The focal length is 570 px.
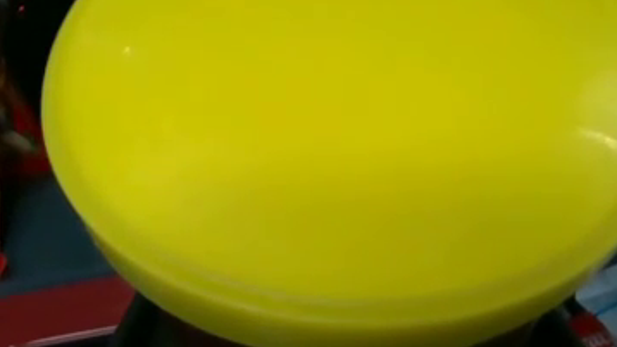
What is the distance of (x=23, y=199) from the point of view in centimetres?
46.1

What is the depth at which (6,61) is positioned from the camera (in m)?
0.517

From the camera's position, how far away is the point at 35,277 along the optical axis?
0.360 m

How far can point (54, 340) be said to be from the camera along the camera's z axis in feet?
1.134
